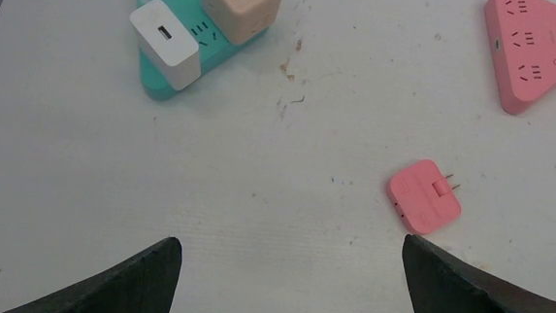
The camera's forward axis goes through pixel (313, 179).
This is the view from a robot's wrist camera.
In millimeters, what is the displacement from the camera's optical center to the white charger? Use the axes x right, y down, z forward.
(-118, -107, 298)
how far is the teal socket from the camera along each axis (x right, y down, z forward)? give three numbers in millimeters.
(-117, -162, 359)
